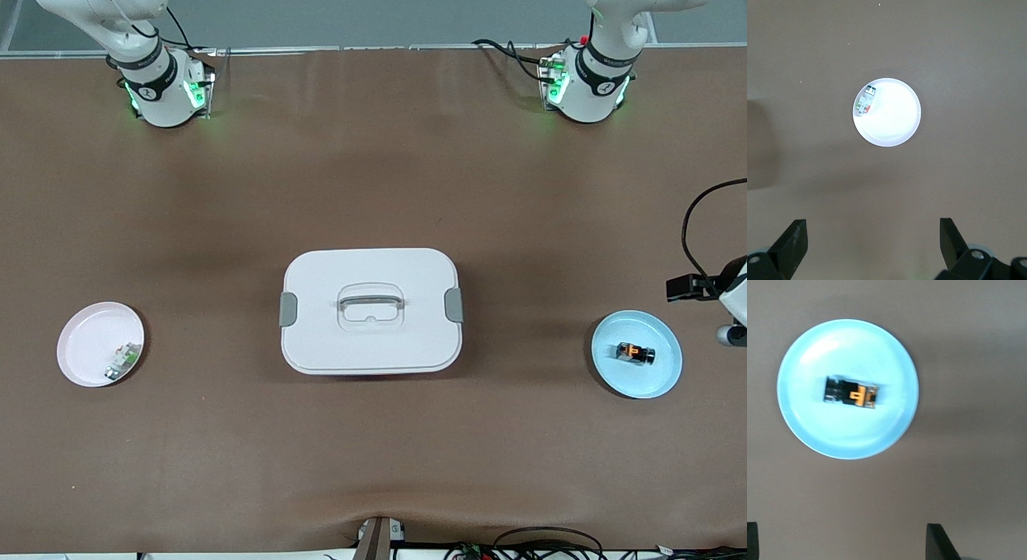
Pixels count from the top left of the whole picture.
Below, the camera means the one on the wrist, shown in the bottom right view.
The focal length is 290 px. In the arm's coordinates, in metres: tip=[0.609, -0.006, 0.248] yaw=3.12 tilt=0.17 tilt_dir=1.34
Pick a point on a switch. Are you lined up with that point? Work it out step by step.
Switch: pixel (852, 393)
Where the gripper would land: (858, 430)
Gap right in the image ≈ -0.005 m
Gap up in the image ≈ 0.058 m
Image right, in the arm's axes = (cos(yaw), sin(yaw)) = (cos(3.12), sin(3.12)) = (-1.000, 0.022)
Image up, in the arm's axes = (-sin(yaw), cos(yaw)) = (-0.022, -1.000)
Move = gap right × image right + gap up × image up = -0.005 × (-1.000, 0.022) + 0.058 × (-0.022, -1.000) = (0.004, -0.058) m
Goal = tip + move = (0.609, -0.006) + (0.004, -0.058) = (0.613, -0.064) m
Length of the move = √(0.004² + (-0.058)²) = 0.058 m
Lined up (within 0.02 m)? 0.058 ≥ 0.02, so no
